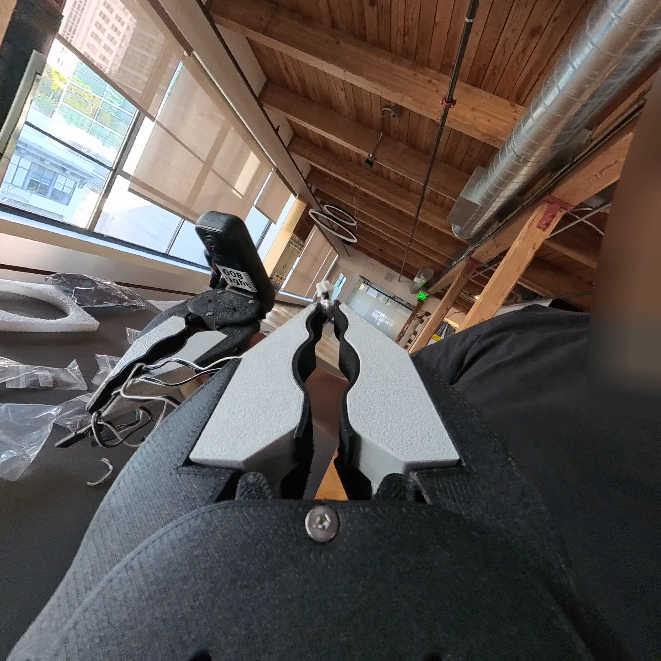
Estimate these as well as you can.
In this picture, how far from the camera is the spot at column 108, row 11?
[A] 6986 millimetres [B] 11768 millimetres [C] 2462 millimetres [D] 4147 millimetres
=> C
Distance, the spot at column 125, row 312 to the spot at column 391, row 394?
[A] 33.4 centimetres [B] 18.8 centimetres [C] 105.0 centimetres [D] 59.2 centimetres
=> D
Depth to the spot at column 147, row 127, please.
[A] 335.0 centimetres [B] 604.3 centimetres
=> A
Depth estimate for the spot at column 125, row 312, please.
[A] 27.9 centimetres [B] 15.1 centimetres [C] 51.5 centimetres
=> C
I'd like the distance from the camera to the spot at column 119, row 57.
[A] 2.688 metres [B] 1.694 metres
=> A
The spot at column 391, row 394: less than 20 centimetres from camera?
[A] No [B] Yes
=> B
